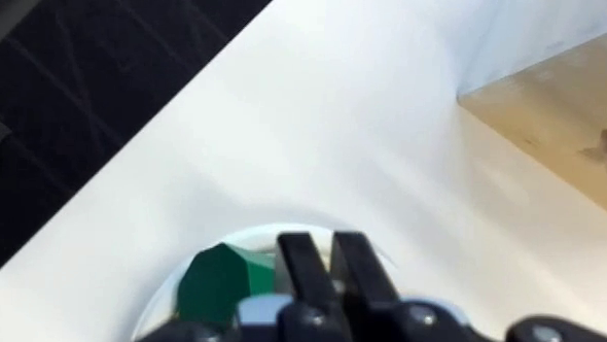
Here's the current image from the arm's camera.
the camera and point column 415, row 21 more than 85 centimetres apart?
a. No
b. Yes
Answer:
a
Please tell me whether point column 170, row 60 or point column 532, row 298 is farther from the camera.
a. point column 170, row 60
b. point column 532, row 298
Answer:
a
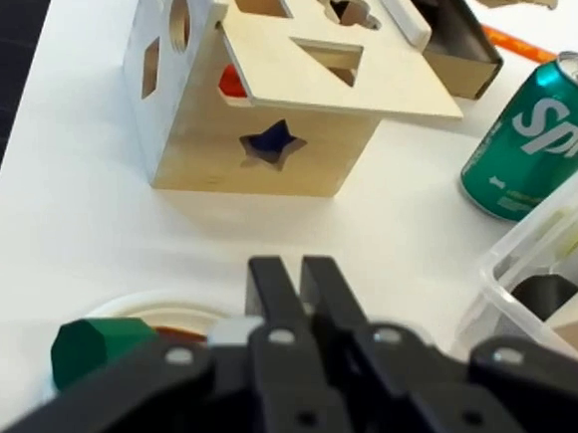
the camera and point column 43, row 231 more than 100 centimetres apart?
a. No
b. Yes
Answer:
a
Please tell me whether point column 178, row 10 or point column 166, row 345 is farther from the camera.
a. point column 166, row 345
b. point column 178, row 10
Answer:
b
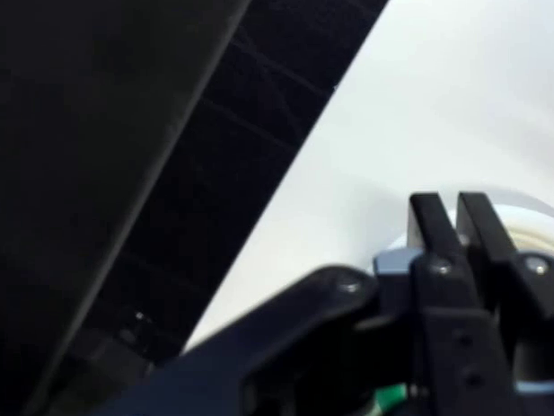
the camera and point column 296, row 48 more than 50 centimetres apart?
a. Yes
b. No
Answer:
a
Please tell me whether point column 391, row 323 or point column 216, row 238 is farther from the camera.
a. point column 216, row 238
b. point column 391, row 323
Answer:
a
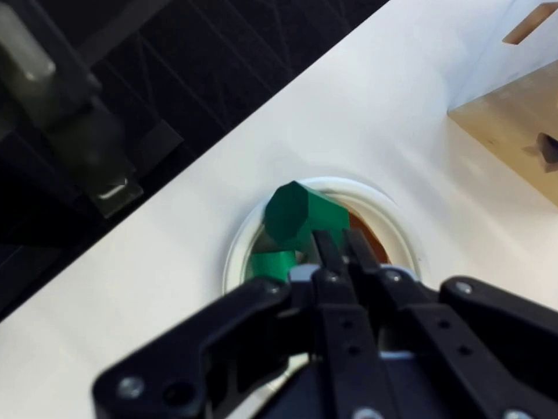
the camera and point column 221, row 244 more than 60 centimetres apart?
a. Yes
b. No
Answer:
b
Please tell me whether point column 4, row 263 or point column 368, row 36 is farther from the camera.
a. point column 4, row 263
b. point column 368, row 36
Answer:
a
